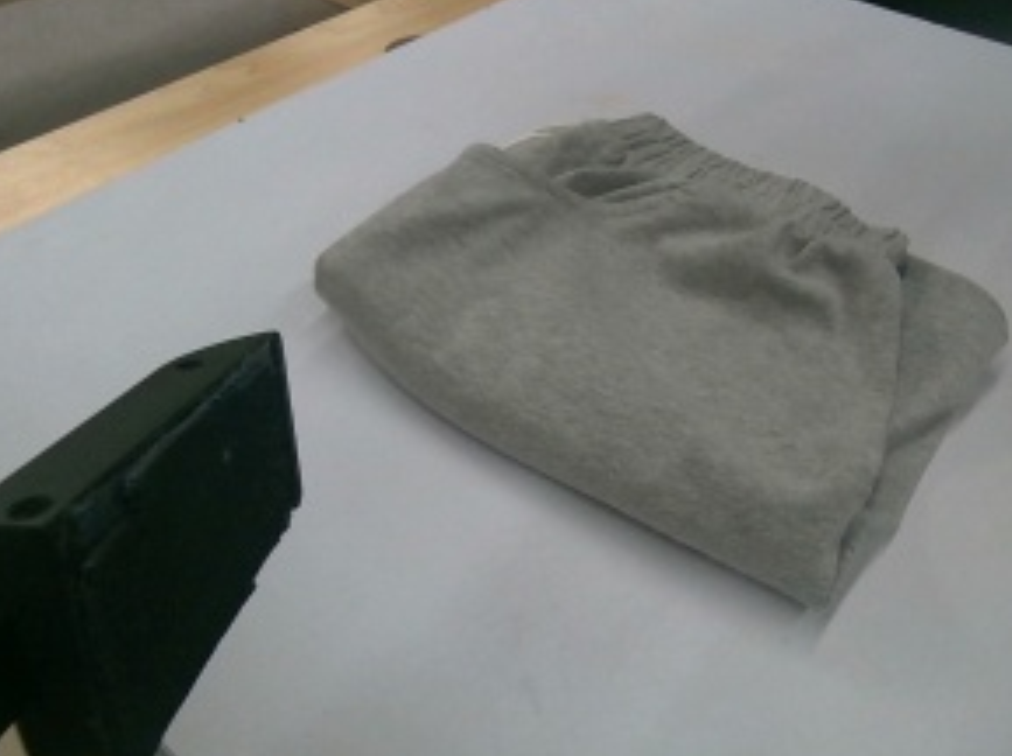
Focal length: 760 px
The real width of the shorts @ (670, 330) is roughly 22.5 cm.
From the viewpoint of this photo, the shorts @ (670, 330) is 29.5 cm away.
